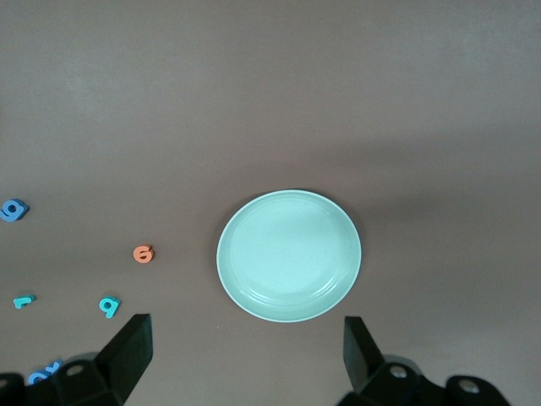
What is the distance between the surface at column 27, row 341 and the surface at column 484, row 379, measured point to point (cm)? Answer in a sentence. The 3D distance between the surface at column 27, row 341 and the surface at column 484, row 379 comes to 74.6 cm.
For the surface at column 484, row 379 and the surface at column 309, row 315, how much farther from the camera is the first (cm)? Answer in a sentence. The depth of the surface at column 484, row 379 minus the depth of the surface at column 309, row 315 comes out to 7.3 cm.
distance camera the surface at column 469, row 372
In cm, please. Answer in a sentence. From the lens, the surface at column 469, row 372 is about 54.6 cm away.
